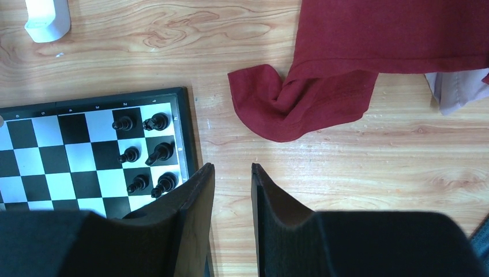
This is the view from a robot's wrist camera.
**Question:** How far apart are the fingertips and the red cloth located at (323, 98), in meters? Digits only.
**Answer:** 0.133

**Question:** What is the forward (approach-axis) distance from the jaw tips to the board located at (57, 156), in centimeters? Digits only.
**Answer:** 7.8

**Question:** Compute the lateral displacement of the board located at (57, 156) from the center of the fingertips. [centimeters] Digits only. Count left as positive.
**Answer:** +19.9

